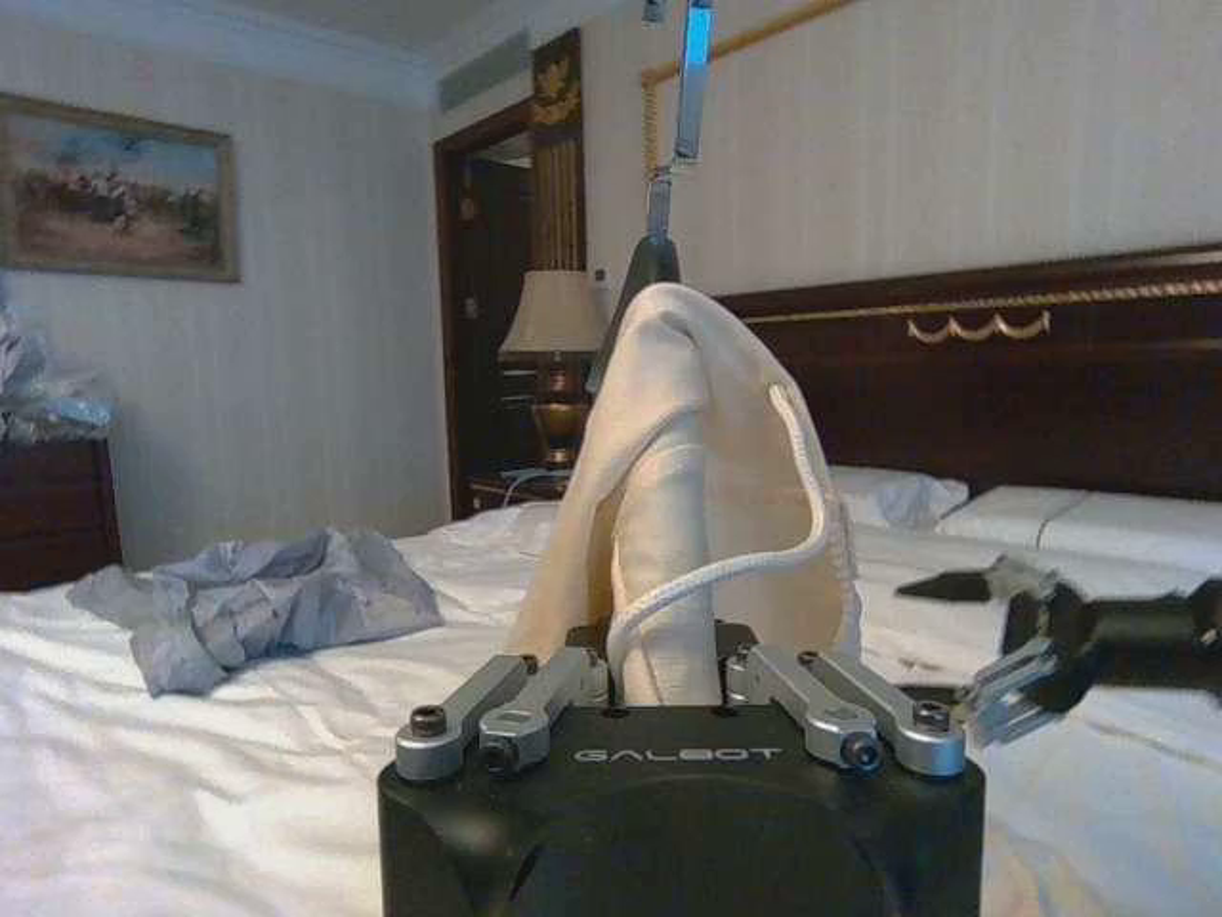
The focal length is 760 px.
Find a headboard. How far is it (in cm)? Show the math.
Location: (1058, 373)
Opposite edges: (970, 272), (970, 484)
Size in the image = 484 − 272 = 212 px
Physical size ≈ 52.5 cm
Depth = focal length × physical size ÷ size in the image = 760 × 52.5 ÷ 212 = 188.2 cm
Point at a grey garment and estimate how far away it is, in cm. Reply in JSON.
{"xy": [222, 610], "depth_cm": 98.1}
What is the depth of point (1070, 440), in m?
1.726
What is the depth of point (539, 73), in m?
3.002
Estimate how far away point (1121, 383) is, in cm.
163.4
